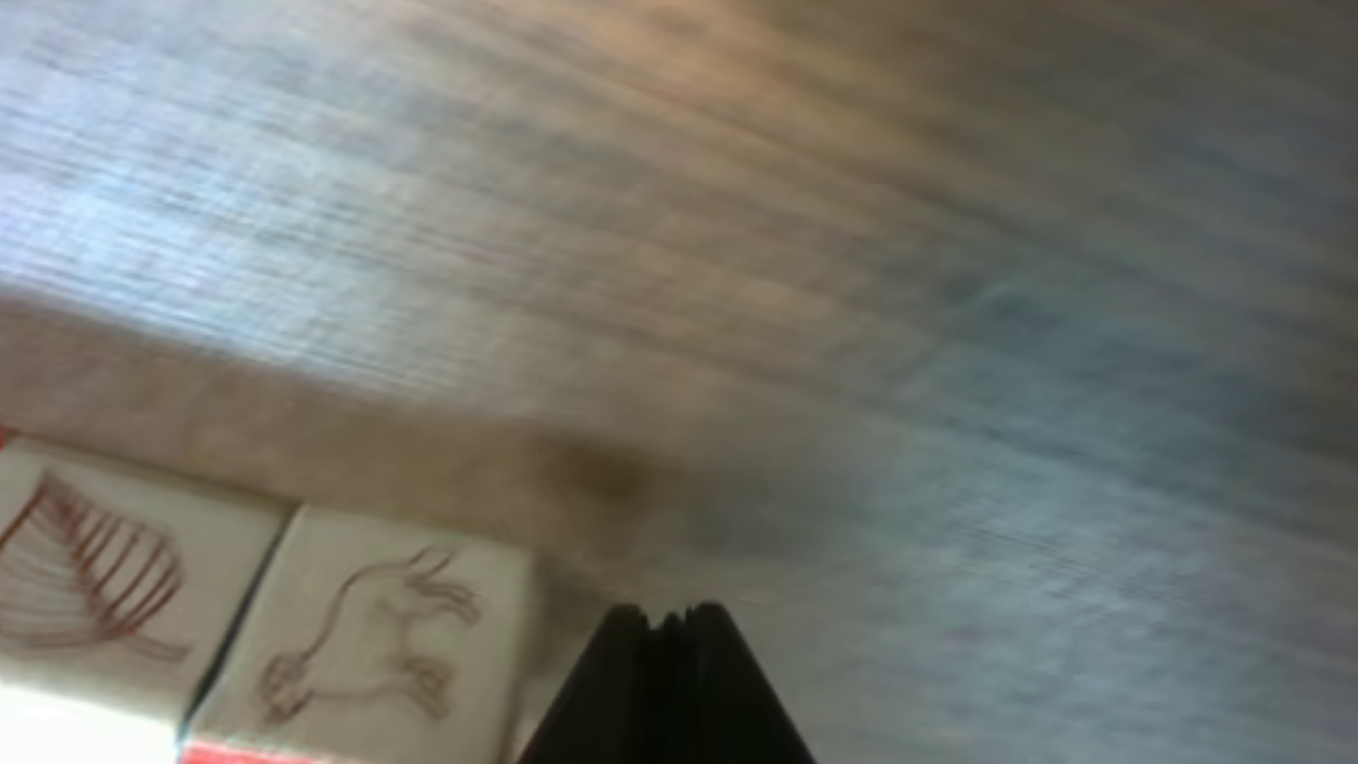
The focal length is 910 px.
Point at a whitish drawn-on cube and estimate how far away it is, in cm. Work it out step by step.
Pixel: (352, 720)
Opposite edges: (227, 664), (512, 720)
Apparent span = sqrt((512 - 227)^2 + (720 - 664)^2) = 290 px
Actual span ≈ 2.8 cm
Distance from the camera = focal length * actual span / apparent span = 910 * 2.8 / 290 = 8.8 cm
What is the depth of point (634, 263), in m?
0.086
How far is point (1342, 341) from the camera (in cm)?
8.9
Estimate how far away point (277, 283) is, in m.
0.088
